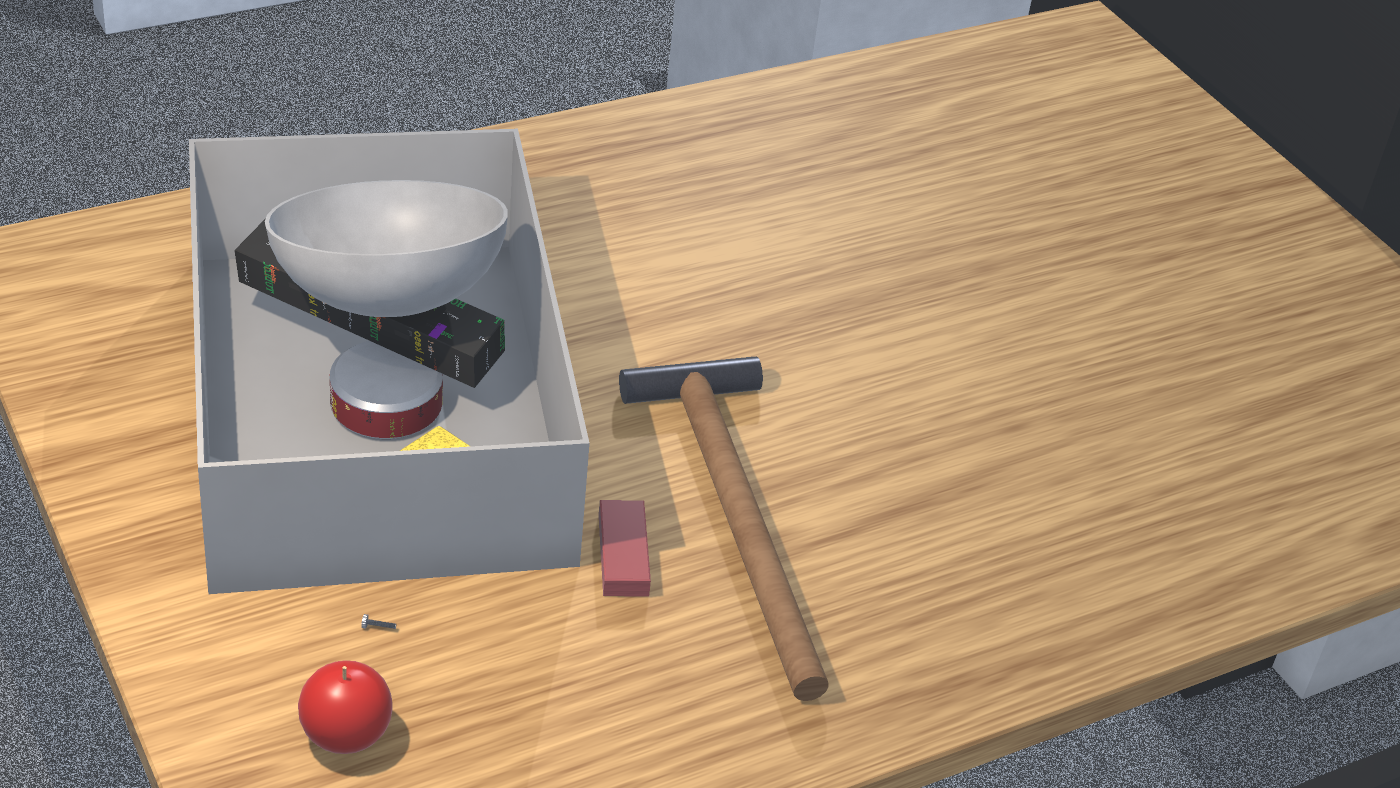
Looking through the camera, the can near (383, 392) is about 5.2 feet away.
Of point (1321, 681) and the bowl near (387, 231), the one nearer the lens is the bowl near (387, 231).
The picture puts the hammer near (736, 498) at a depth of 5.1 feet.
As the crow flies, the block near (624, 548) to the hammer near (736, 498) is 0.3 feet.
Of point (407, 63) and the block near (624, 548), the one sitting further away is point (407, 63).
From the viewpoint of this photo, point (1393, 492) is 5.5 feet away.
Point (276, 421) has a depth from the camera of 5.3 feet.
